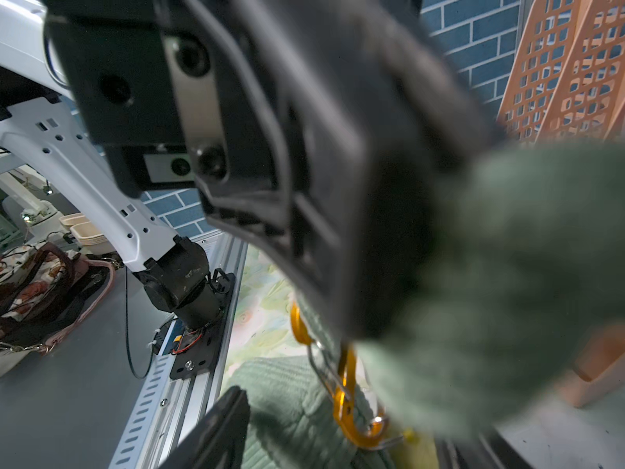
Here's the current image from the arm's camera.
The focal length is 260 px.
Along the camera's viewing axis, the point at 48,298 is 23.0 in out.
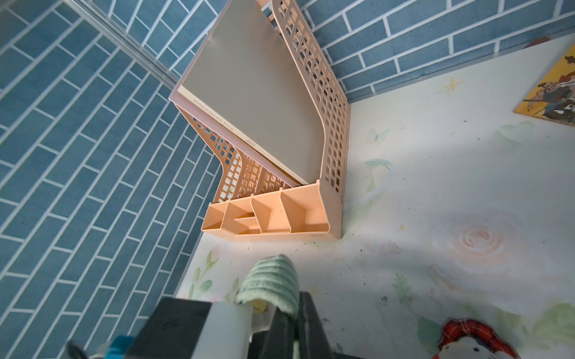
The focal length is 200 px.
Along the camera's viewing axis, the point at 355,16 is 15.0 in out.
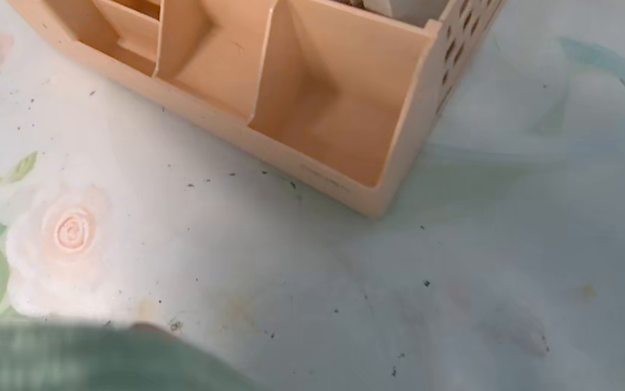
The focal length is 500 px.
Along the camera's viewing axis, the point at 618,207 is 12.3 in out.
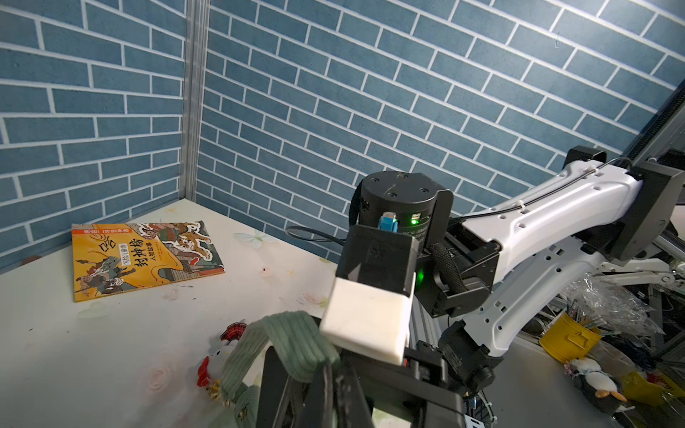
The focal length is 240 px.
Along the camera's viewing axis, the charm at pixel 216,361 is 14.2 in out.
